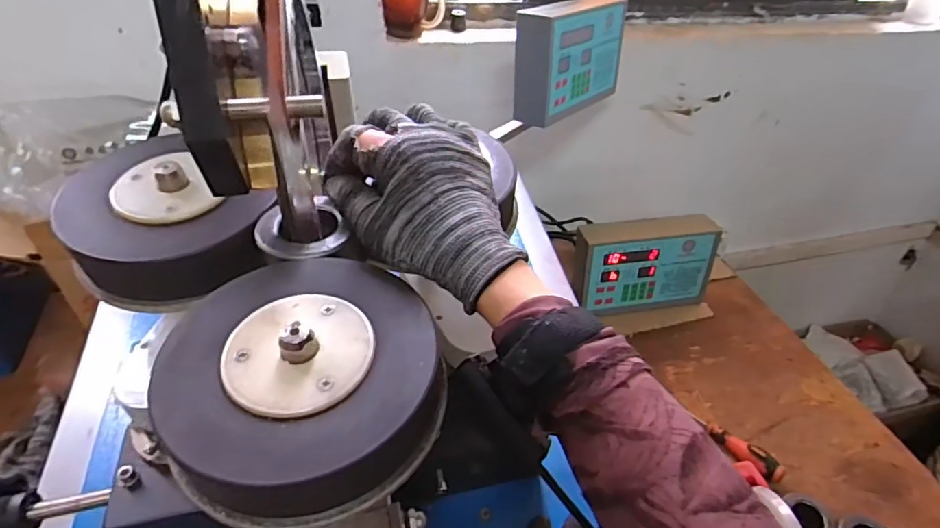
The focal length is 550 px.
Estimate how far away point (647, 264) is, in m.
0.882
